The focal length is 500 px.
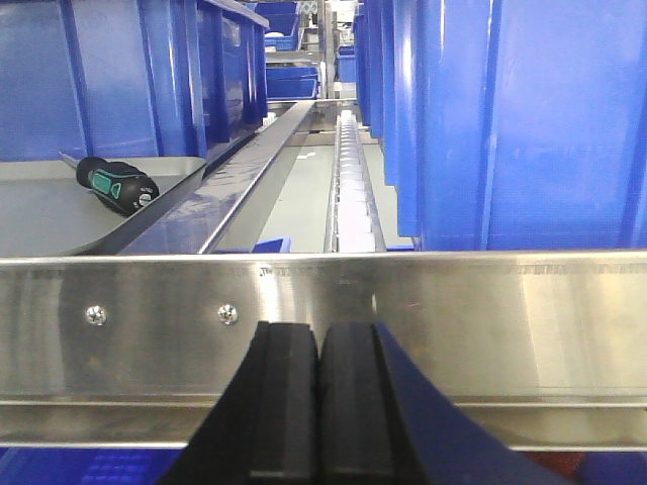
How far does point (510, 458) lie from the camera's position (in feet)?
0.21

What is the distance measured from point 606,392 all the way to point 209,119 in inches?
16.20

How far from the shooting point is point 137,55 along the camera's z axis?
431 mm

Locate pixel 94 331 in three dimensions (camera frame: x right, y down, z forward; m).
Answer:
(-0.104, 0.048, 0.226)

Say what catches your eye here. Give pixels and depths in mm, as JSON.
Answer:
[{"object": "handle", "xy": [119, 186], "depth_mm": 324}, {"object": "tray", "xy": [40, 212], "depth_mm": 360}]

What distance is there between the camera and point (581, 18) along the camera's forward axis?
0.20 metres

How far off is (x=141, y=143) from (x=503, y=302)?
359 mm

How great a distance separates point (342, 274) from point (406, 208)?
62 millimetres

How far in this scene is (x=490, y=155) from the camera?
0.22m

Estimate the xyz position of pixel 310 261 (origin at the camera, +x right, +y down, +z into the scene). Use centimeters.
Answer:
(-0.6, 1.5, 21.7)

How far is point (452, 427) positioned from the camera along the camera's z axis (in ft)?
0.24

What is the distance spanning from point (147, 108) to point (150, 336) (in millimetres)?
283

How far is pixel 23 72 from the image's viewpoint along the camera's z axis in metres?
0.44

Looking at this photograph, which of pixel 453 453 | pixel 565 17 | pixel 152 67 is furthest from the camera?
pixel 152 67

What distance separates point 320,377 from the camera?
0.09 m

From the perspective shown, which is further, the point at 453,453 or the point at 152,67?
the point at 152,67

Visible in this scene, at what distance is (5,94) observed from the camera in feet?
1.48

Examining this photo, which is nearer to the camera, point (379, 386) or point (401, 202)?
point (379, 386)
